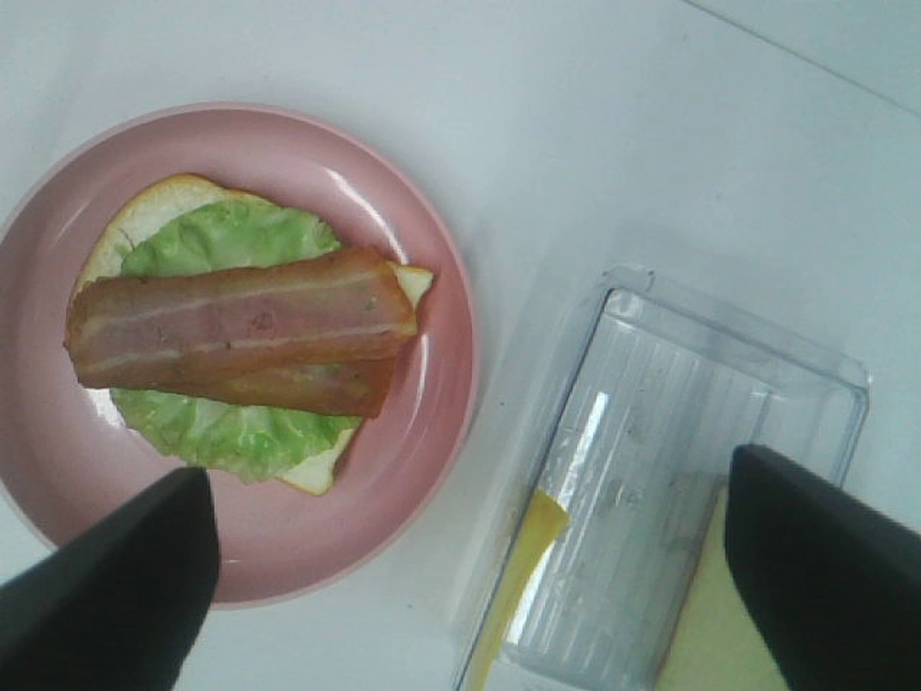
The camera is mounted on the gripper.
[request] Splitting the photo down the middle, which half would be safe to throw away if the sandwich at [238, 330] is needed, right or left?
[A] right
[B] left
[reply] [A] right
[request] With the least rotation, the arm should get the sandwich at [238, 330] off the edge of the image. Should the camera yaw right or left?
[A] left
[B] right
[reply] [B] right
